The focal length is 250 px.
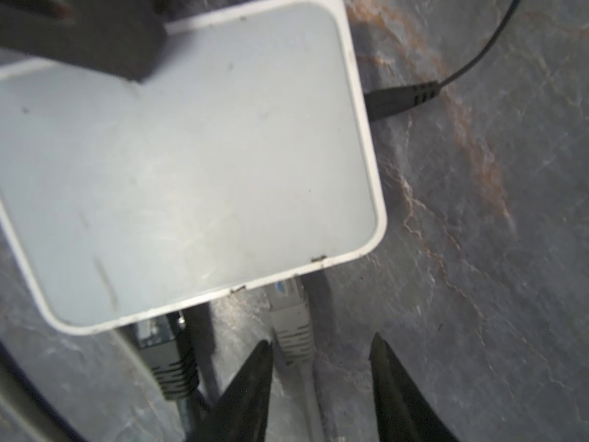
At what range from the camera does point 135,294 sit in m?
0.080

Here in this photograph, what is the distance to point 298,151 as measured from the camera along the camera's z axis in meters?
0.071

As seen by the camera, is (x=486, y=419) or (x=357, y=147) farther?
(x=486, y=419)

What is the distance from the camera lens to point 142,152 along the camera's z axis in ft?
0.240

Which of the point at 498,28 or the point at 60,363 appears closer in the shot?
the point at 498,28

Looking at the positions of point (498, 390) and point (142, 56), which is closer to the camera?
point (142, 56)

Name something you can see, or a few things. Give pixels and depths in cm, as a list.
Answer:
- grey plug [292, 318]: 9.0 cm
- white switch [177, 164]: 7.3 cm

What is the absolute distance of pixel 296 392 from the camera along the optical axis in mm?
107

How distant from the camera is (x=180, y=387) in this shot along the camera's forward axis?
0.093 meters

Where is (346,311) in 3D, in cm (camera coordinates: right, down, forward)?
(2.2, 3.4, 10.0)

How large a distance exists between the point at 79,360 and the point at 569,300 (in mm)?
203

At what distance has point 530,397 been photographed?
104 millimetres

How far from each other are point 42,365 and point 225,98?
120 mm

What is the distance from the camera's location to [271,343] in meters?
0.100

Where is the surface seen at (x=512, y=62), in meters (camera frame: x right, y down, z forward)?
(0.080, -0.055, 0.081)

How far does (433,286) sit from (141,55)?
0.387 feet

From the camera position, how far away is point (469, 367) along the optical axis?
10.3 cm

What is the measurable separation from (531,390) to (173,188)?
0.165 m
